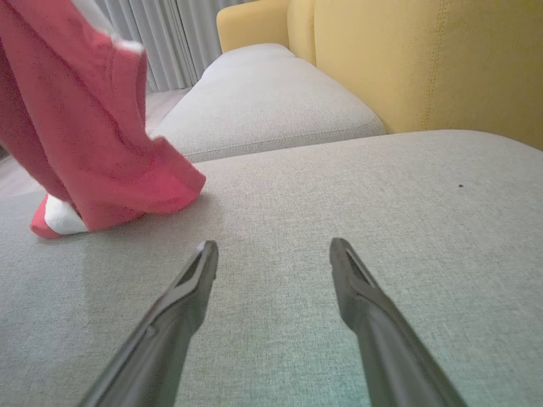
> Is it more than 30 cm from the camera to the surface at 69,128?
no
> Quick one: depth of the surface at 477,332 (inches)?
5.7 in
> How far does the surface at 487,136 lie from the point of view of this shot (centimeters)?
38.0 cm
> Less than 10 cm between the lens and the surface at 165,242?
no
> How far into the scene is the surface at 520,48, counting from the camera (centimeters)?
44.7 cm
